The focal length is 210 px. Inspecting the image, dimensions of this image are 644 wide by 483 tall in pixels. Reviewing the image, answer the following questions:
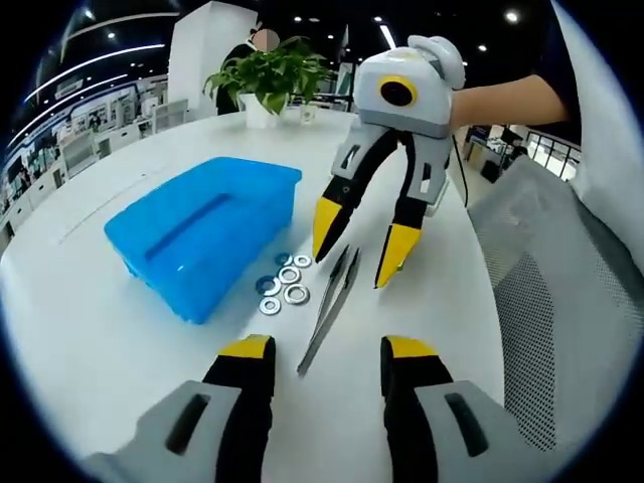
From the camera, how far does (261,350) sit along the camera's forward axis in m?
0.091

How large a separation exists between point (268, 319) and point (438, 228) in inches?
9.28

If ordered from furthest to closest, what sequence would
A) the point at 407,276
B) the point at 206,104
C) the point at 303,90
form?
the point at 206,104, the point at 303,90, the point at 407,276

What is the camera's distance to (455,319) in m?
0.148

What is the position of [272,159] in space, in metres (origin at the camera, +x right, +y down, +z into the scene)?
(-0.103, -0.159, 0.376)

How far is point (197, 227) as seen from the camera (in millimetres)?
194

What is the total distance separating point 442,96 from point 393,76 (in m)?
0.036

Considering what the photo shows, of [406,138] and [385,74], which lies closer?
[385,74]

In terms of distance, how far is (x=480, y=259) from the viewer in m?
0.218

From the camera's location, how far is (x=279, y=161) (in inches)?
14.61

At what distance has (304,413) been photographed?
0.090 metres

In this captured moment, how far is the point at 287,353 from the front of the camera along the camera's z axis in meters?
0.118

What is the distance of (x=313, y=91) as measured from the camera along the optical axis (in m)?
0.575

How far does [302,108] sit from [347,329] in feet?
2.623

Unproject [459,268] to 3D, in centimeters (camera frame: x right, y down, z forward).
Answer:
(14.7, 2.8, 20.0)

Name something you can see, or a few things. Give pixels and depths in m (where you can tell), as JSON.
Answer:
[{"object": "potted plant", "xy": [267, 82], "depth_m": 0.479}, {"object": "blue container", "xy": [202, 231], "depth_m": 0.191}, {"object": "grey mesh chair", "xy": [564, 303]}]

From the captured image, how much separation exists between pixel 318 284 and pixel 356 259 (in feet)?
0.148

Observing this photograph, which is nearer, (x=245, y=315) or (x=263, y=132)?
(x=245, y=315)
